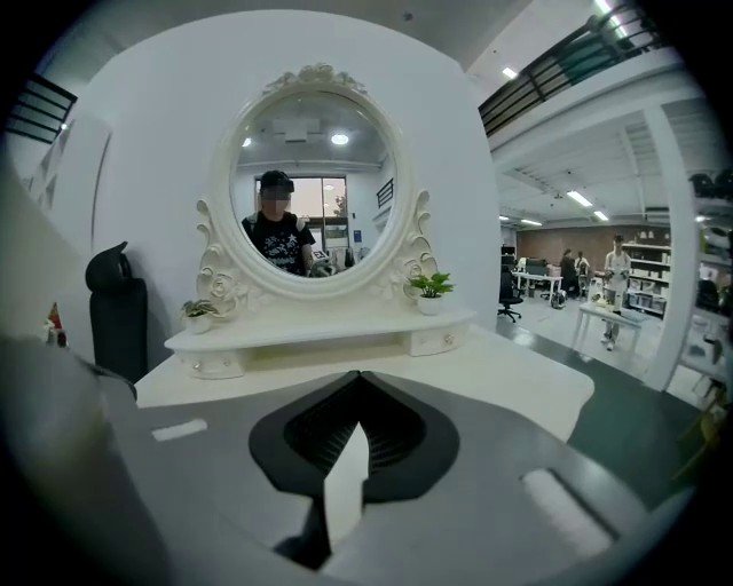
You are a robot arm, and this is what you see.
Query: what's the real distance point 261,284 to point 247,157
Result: 35.4 cm
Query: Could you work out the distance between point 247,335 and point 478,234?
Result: 71.5 cm
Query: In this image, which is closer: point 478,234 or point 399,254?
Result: point 399,254
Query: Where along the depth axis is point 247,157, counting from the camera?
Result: 34.8 cm
